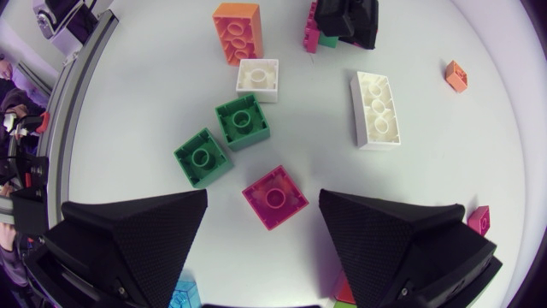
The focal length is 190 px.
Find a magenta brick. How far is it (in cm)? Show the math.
Location: (276, 199)
Edges: (255, 212), (294, 184)
Span in the image = √((294 - 255)² + (212 - 184)²) = 48 px
Actual span ≈ 3.1 cm
Distance = focal length × actual span / span in the image = 190 × 3.1 / 48 = 12.3 cm
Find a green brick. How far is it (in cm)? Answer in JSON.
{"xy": [202, 158], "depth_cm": 14.2}
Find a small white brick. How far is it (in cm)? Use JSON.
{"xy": [259, 69], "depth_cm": 14.8}
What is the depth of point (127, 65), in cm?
19.2
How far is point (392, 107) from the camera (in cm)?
13.4
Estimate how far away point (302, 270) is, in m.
0.125
